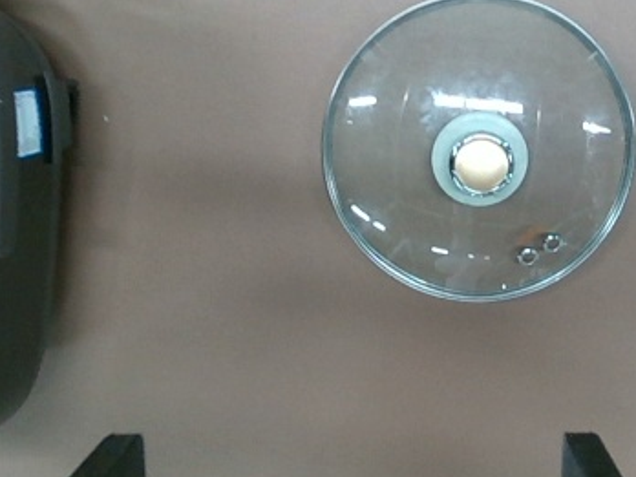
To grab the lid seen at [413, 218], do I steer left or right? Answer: Right, as far as I can tell.
